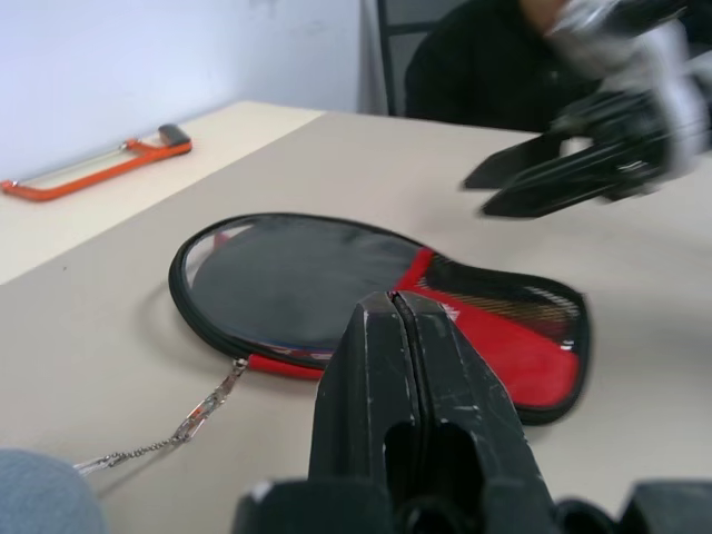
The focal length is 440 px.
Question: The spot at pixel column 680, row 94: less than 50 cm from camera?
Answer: Yes

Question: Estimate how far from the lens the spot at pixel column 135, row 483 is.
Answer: 21.3 cm

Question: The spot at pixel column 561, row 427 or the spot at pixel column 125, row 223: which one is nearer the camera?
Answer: The spot at pixel column 561, row 427

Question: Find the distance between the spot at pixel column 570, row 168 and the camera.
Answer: 22.7 cm

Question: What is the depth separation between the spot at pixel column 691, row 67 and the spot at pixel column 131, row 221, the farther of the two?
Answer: 23.1 cm

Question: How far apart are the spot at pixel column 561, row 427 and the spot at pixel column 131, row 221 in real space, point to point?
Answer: 42.6 cm

